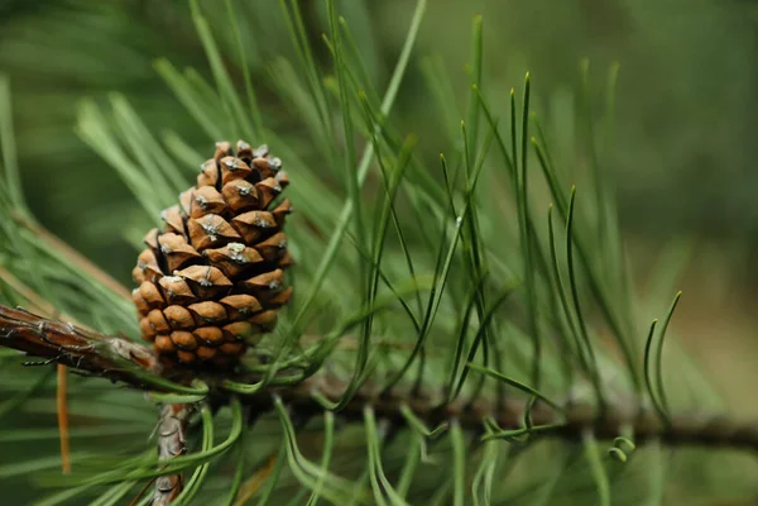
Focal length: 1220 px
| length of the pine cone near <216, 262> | 0.053 metres |
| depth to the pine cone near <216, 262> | 0.278 metres |
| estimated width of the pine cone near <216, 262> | 0.035 metres |
